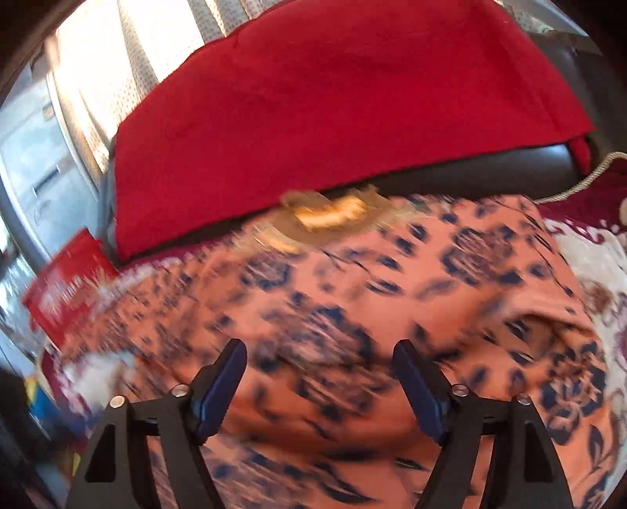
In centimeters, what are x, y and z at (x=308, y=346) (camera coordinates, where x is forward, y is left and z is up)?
(15.8, 0.5, -4.9)

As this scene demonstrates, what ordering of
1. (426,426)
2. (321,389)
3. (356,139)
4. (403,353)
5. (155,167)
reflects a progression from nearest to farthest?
(426,426)
(403,353)
(321,389)
(356,139)
(155,167)

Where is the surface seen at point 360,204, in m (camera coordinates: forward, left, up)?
(0.292, -0.056, 0.088)

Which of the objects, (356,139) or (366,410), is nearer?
(366,410)

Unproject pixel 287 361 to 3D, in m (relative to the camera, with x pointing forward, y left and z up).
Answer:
(0.154, 0.019, -0.059)

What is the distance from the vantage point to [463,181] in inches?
10.68

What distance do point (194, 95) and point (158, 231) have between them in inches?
13.29

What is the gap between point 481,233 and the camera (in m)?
0.17

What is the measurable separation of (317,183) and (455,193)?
201mm

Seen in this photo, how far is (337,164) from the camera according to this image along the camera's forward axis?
32.8cm

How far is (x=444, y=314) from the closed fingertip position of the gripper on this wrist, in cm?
8.1

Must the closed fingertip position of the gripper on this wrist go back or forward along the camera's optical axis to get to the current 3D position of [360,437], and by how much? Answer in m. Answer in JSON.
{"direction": "back", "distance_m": 0.024}

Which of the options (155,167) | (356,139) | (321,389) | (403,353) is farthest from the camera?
(155,167)

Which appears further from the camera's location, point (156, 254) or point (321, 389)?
point (156, 254)

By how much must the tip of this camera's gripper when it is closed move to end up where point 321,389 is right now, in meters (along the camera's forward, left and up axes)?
(0.004, -0.002, -0.033)

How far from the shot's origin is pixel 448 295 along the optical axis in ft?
0.47

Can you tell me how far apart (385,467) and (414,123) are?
380mm

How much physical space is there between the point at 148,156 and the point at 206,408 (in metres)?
0.67

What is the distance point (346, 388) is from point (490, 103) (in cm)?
41.5

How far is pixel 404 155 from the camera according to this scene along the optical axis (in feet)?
0.96

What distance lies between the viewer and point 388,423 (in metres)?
0.11

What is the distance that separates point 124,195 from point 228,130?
0.44m

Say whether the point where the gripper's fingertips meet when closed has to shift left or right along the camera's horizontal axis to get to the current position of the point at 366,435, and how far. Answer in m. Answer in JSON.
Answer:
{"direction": "right", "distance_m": 0.025}

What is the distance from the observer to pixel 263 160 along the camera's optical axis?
1.201ft

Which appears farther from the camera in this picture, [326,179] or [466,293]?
[326,179]

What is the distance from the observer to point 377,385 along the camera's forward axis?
0.408 ft

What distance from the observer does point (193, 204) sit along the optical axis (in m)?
0.43
